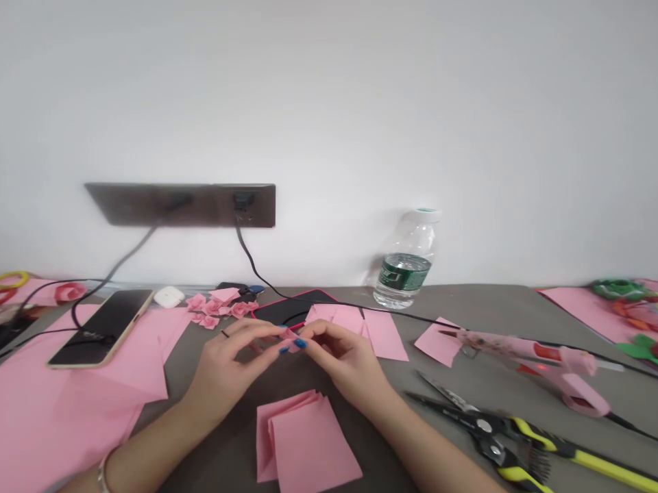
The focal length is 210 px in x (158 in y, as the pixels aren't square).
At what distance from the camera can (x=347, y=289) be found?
0.446 meters

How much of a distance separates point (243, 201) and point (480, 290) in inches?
19.67

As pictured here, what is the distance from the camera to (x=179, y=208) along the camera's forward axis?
0.847 feet

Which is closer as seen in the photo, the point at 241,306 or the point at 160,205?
the point at 160,205

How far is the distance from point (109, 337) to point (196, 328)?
0.124 m

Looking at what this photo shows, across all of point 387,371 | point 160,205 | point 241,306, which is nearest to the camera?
point 160,205

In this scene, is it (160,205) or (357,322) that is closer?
(160,205)

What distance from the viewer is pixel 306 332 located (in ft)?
0.824

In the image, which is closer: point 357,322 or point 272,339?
point 272,339

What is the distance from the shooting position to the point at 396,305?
42.2 centimetres

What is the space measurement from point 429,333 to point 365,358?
15.8cm

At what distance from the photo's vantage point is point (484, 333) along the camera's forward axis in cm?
33.1

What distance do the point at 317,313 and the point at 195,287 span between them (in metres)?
0.247

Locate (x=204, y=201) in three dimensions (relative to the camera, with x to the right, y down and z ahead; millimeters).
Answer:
(-169, -83, 262)

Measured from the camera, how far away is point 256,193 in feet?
0.899

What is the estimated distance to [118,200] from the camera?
22.8 cm

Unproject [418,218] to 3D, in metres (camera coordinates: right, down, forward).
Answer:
(0.115, -0.050, 0.334)

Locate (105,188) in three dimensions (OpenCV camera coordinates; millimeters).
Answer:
(-287, -102, 214)

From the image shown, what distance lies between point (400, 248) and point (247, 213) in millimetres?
238

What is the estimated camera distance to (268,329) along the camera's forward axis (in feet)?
0.748

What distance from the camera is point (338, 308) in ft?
1.225

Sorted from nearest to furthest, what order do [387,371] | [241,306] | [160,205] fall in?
1. [160,205]
2. [387,371]
3. [241,306]

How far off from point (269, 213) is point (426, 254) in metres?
0.235
